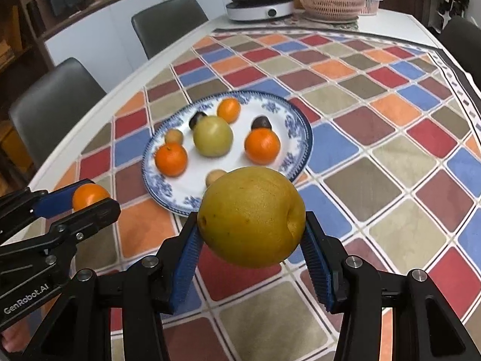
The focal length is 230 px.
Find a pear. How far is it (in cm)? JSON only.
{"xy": [252, 221], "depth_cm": 9.1}
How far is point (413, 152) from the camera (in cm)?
24.4
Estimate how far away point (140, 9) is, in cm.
99.3
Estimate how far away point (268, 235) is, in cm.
9.1
